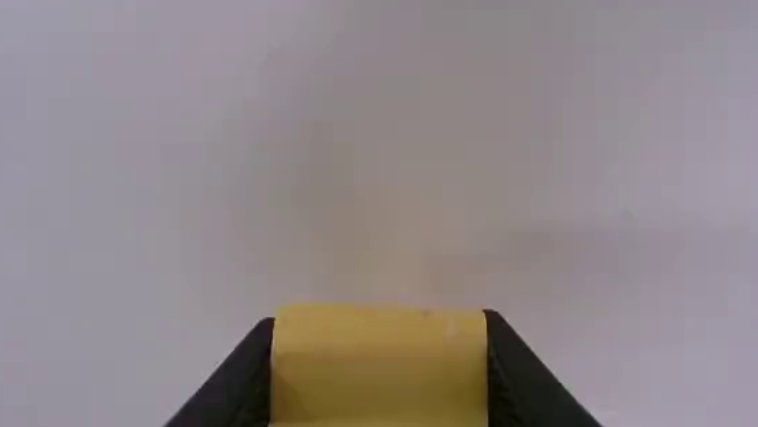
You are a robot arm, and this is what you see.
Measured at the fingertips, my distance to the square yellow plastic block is 1.6 cm.
